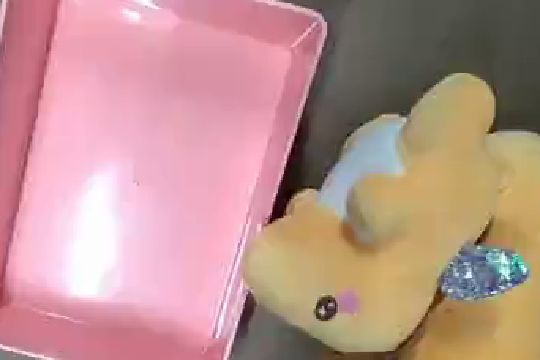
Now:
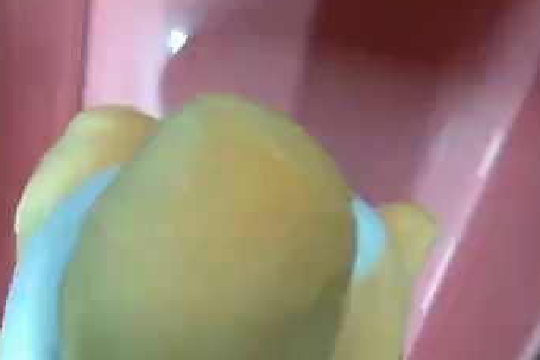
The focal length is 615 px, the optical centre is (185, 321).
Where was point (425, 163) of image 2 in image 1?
[229, 152]
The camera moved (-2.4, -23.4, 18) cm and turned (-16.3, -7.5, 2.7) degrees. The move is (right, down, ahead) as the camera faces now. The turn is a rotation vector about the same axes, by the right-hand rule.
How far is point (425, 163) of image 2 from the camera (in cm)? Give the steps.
Same point in image 1: (229, 152)
Lens distortion: small
Without the rotation = (229, 152) rotated by (16.3, 7.5, -2.7) degrees = (309, -69)
Shift in y = -69 - 163 = -232 px
Pixels from centre = -69 - 321 = -390 px
Depth = (focal length * move down - pixels from centre * move ahead) / shift = (615 * (-23.4) - (-390) * 18) / (-232) = (-14391 - (-7020)) / (-232) = -7371 / (-232) = 31.8 cm
